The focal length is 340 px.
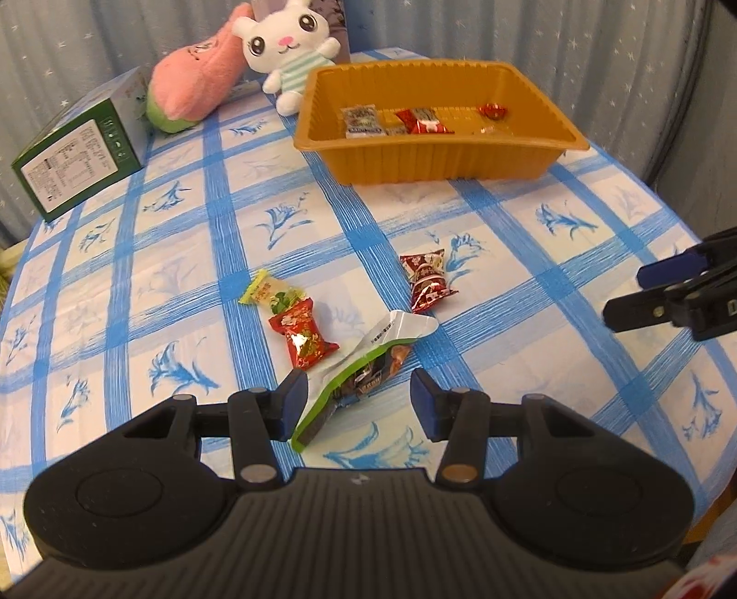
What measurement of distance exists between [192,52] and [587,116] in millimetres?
1118

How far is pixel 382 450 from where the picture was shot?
185mm

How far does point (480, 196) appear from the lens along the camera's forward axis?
0.304 m

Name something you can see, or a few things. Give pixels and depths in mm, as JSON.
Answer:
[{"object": "pink plush", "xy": [198, 88], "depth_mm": 396}, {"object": "white bunny plush", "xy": [290, 51], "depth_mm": 366}, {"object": "red patterned wrapper", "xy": [429, 281], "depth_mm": 233}, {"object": "orange tray", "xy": [442, 157], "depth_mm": 285}, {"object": "yellow-green sweet", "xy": [270, 293], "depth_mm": 245}, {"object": "green-edged snack packet", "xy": [364, 364], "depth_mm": 190}]

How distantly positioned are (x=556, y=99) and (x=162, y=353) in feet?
3.597

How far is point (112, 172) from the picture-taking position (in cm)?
38.5

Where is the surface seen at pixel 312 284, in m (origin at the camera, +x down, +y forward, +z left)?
(-0.006, 0.261, 0.037)

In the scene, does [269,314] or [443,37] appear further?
[443,37]

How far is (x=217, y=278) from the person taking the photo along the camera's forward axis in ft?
0.895

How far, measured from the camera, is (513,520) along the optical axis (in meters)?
0.045

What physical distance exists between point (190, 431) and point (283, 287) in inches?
7.05

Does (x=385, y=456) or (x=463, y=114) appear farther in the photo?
(x=463, y=114)

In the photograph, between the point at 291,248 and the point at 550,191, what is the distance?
0.857 feet

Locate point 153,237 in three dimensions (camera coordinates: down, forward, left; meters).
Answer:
(-0.058, 0.312, 0.216)

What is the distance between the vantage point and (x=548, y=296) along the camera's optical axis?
0.769 ft

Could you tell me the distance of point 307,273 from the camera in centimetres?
26.8

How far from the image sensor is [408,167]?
11.73 inches

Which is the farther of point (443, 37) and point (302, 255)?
point (443, 37)
